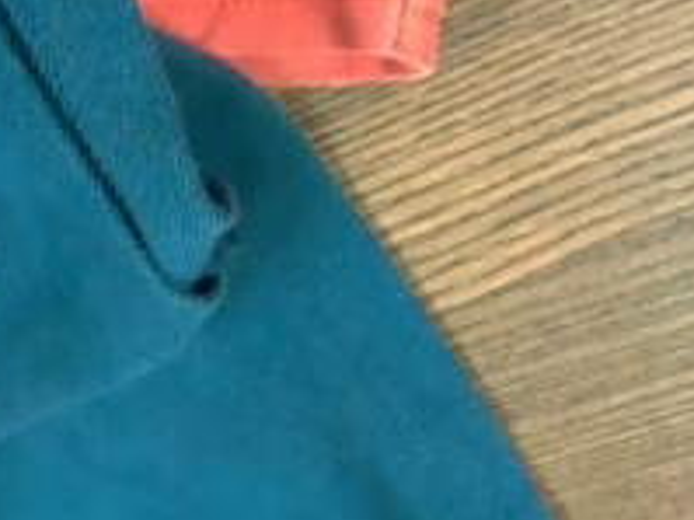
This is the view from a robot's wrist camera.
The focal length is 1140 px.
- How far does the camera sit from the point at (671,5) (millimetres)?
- The point at (671,5) sits about 208 mm away.
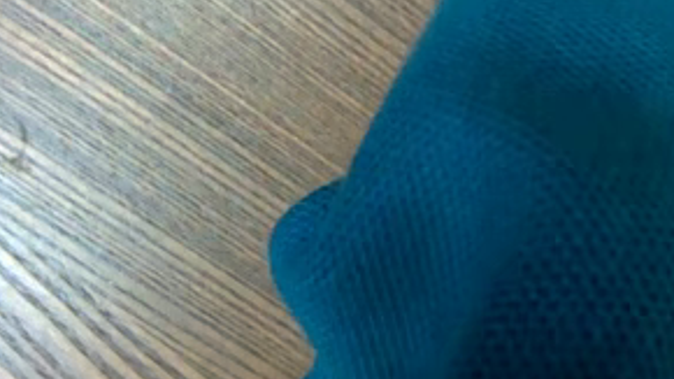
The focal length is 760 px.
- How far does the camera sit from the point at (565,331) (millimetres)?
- The point at (565,331) sits about 73 mm away.
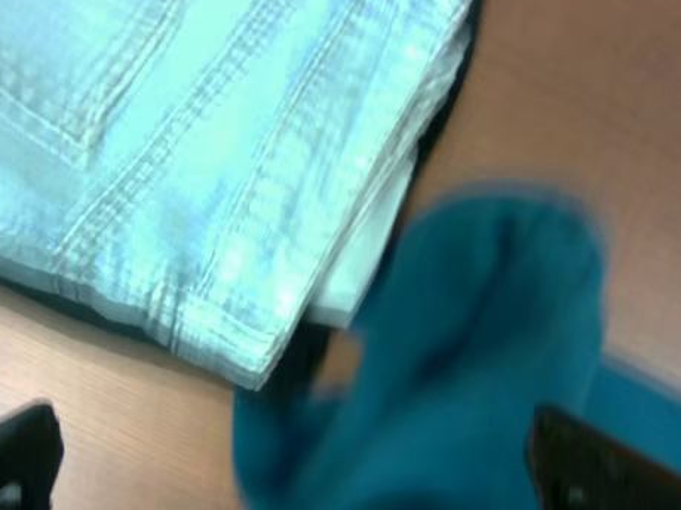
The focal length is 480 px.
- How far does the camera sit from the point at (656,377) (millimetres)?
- The point at (656,377) sits about 294 mm away.
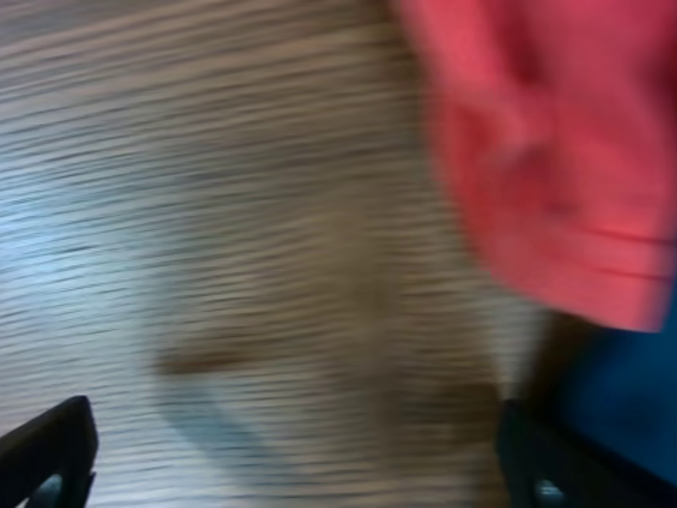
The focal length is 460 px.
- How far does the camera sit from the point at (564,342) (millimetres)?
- The point at (564,342) sits about 100 mm away.
